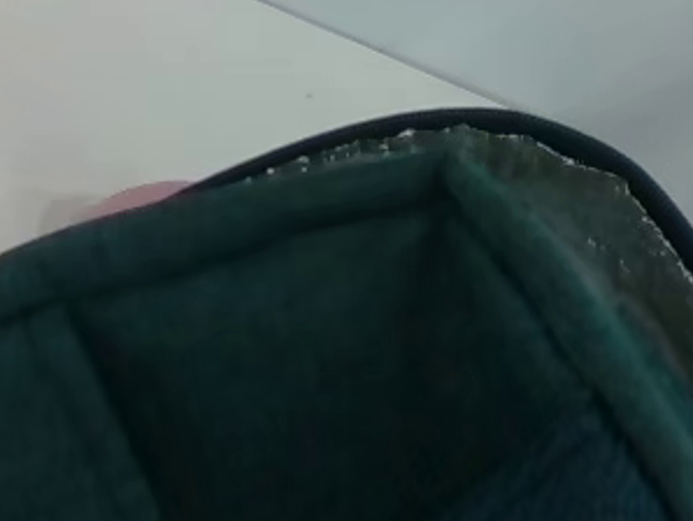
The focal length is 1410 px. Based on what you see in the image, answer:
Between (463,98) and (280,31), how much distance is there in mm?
186

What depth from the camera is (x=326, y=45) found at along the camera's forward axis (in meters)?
0.69

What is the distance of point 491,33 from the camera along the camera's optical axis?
765 mm

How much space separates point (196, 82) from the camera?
1.889 ft

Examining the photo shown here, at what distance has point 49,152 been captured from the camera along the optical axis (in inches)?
18.63

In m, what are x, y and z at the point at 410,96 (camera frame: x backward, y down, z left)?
(-0.753, -0.088, -0.034)

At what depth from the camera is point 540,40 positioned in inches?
31.30

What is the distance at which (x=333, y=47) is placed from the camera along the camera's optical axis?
0.70m

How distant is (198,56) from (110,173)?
0.11 m

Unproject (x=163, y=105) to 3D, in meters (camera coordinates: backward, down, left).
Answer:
(-0.547, -0.060, 0.071)

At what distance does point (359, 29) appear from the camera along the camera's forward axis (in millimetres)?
708

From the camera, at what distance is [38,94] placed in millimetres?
484

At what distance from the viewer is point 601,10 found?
2.574 feet

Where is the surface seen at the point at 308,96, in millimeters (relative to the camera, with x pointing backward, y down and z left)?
(-653, -76, 18)
